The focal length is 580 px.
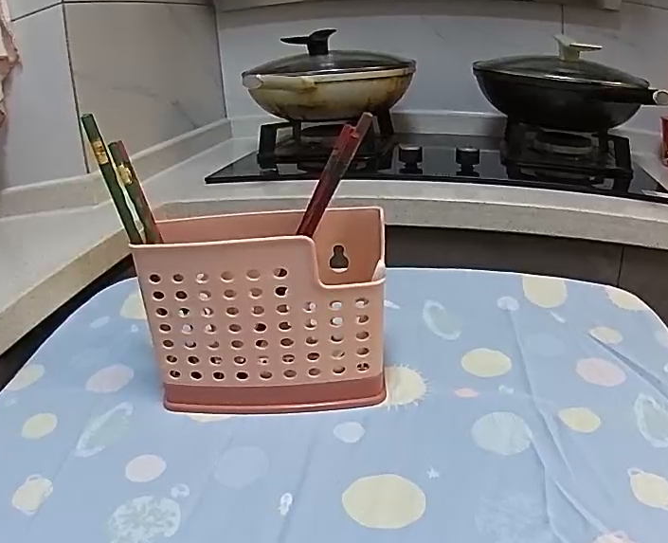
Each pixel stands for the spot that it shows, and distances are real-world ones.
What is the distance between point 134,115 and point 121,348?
2.033ft

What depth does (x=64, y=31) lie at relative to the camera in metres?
0.817

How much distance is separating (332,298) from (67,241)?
48.9cm

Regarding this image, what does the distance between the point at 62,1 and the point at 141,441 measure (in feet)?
2.438

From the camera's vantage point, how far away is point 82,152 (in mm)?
893

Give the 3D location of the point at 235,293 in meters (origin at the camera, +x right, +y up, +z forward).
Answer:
(-0.070, -0.015, 0.420)

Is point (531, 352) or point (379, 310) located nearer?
point (379, 310)

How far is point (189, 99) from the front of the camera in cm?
123.9

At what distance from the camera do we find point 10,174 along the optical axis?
93.7 cm

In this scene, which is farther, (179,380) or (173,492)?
(179,380)

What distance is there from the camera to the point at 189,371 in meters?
0.451

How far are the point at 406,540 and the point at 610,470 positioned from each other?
0.163 m

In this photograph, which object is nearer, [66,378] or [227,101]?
[66,378]

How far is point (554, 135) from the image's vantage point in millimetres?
995

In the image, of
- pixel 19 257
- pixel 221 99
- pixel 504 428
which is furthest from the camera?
pixel 221 99

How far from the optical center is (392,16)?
125.0 cm

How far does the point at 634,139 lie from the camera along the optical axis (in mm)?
1192

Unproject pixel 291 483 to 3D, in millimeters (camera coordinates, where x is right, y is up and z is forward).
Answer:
(-29, -141, 375)

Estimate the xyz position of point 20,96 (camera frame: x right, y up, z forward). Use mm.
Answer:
(-520, 328, 874)

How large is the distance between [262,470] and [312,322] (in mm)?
114

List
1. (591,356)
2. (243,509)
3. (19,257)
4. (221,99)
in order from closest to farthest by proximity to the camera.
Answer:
1. (243,509)
2. (591,356)
3. (19,257)
4. (221,99)

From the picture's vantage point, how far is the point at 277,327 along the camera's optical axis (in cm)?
43.1

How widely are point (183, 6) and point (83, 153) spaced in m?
0.491
